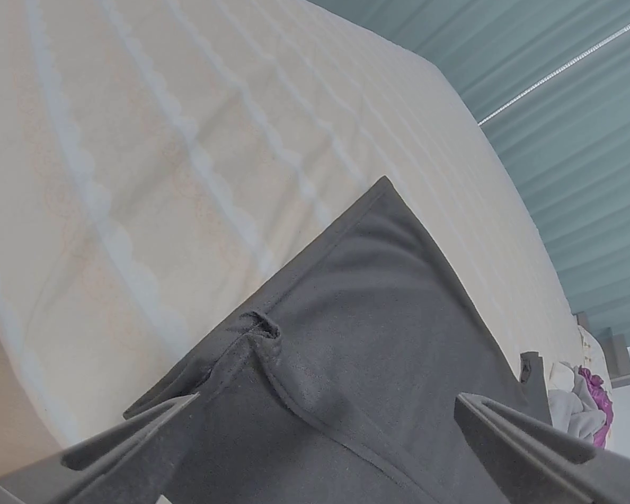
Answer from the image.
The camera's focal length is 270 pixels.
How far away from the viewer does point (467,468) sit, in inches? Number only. 8.4
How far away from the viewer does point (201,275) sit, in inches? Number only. 6.3
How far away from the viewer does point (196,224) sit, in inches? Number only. 6.7
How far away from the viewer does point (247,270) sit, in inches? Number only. 7.0
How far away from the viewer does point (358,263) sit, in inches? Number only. 9.2
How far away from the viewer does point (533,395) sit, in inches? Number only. 14.5
